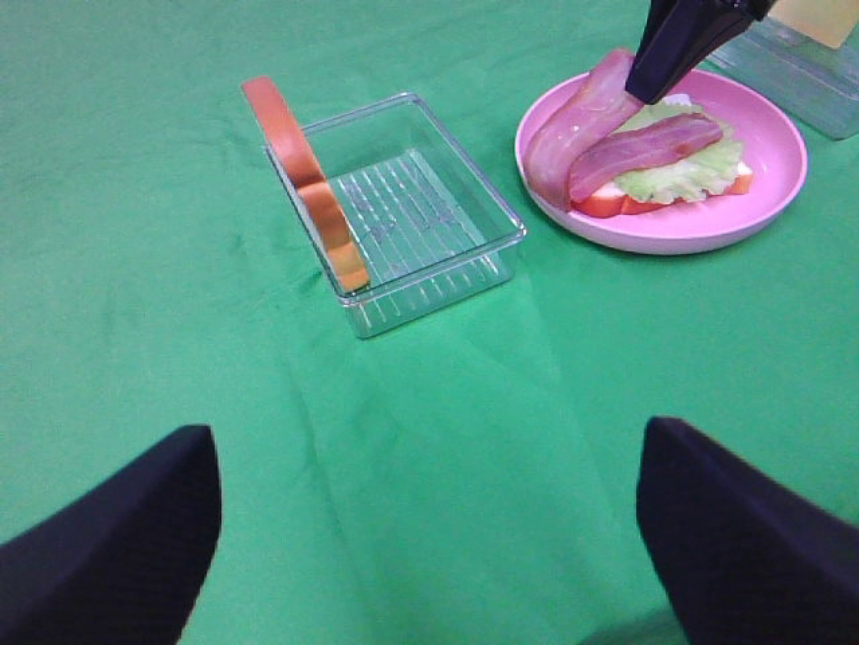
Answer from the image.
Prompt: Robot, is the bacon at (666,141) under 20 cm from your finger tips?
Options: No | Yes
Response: No

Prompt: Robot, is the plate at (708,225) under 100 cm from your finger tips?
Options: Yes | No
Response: Yes

